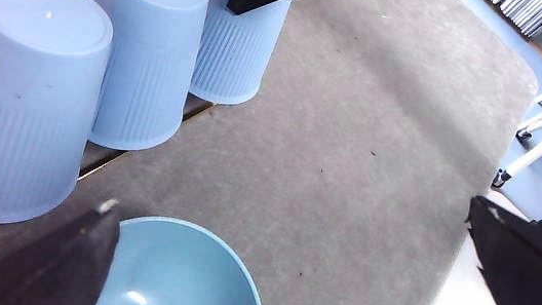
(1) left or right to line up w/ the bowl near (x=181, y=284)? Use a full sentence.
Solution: In the photo, the bowl near (x=181, y=284) is found to the left of the gripper.
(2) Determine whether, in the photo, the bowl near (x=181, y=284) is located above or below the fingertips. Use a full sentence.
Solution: In the photo, the bowl near (x=181, y=284) is below the fingertips.
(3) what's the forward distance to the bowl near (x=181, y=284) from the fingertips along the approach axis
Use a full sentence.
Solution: In the gripper's forward direction, the gap from the tips to the bowl near (x=181, y=284) measures 13.0 cm.
